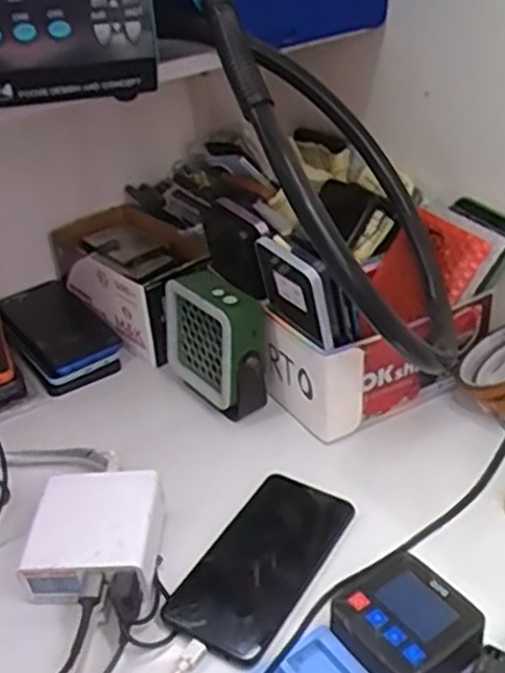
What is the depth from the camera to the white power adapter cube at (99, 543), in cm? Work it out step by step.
Edges: (27, 538), (161, 538)
Actual span across the line of sight ≈ 9.6 cm
Apparent span = 161 − 27 = 134 px
Focal length ≈ 750 px
Depth = focal length × actual span ÷ apparent span = 750 × 9.6 ÷ 134 = 53.7 cm
